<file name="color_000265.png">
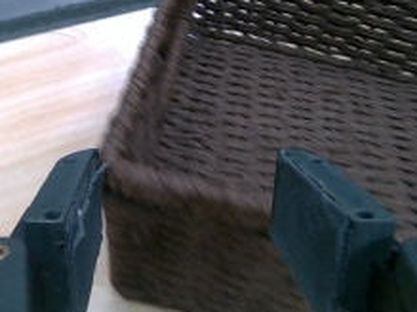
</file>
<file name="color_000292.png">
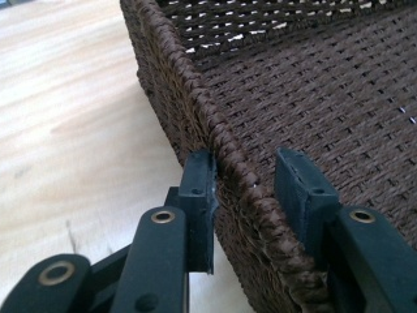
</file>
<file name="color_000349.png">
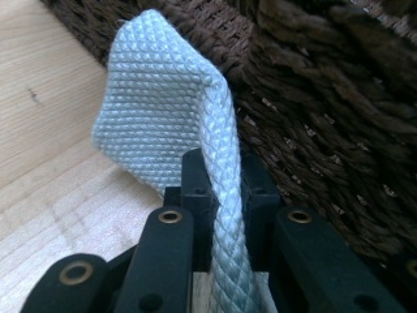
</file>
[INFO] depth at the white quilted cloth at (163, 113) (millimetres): 103
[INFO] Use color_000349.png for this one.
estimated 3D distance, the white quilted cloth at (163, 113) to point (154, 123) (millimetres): 6
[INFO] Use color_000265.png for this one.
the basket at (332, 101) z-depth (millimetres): 350
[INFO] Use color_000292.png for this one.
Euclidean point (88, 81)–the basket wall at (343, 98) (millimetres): 218
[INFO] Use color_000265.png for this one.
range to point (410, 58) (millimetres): 378
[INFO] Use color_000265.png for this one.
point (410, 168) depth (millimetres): 321
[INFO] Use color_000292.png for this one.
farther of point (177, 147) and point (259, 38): point (259, 38)
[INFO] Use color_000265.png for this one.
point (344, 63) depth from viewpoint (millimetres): 382
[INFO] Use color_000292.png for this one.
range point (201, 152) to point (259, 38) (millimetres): 189
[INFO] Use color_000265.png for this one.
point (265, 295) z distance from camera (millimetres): 202
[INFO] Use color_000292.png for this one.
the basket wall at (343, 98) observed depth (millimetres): 220
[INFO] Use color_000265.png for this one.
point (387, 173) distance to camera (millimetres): 313
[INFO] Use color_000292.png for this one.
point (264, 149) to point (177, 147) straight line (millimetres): 60
